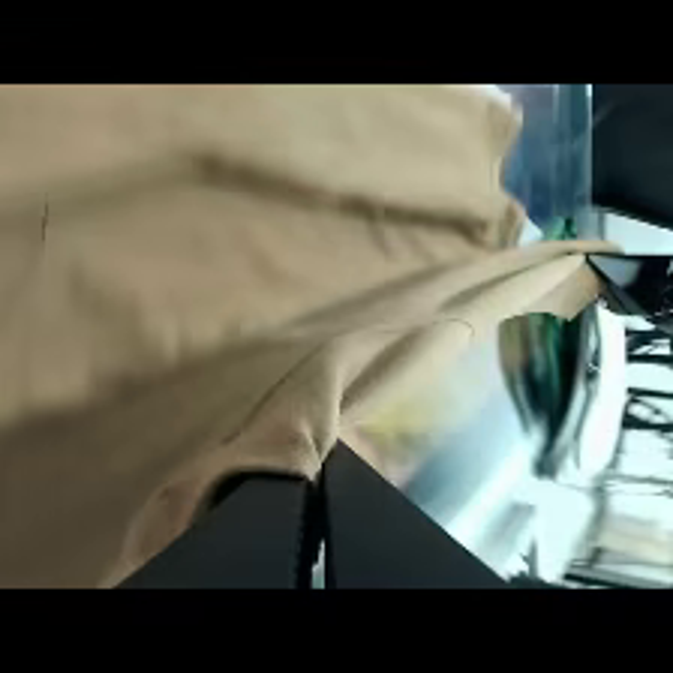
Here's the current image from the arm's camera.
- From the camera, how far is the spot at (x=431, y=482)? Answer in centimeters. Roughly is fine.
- Close to 67 cm.
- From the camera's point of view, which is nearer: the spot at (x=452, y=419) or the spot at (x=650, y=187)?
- It looks like the spot at (x=452, y=419) is nearer.
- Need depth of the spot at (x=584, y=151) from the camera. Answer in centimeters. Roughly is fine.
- 110 cm.
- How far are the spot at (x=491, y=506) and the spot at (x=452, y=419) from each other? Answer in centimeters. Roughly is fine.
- About 14 cm, straight-line.
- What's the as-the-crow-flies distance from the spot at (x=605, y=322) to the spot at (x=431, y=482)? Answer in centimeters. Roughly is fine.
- Roughly 39 cm in a straight line.
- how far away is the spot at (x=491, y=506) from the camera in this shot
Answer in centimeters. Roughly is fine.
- That's 79 cm.
